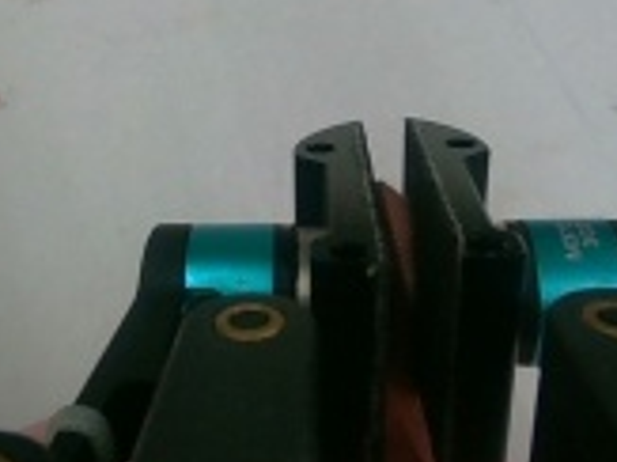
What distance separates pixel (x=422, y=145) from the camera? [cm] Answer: Looks like 10.8cm.
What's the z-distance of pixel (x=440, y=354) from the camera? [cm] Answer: The depth is 9.0cm.
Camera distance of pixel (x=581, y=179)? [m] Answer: I'd say 0.212m.
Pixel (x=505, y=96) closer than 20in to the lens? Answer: Yep
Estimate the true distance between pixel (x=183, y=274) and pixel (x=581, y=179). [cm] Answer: They're about 15.0cm apart.
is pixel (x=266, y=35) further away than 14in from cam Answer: Nope
